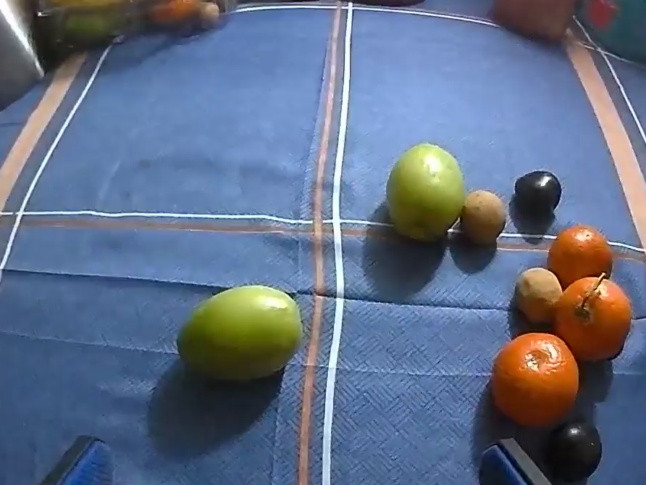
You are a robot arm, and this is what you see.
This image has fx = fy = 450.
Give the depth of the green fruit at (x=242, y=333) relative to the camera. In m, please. Around 0.170 m.
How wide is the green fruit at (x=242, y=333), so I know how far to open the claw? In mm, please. Just about 50 mm.
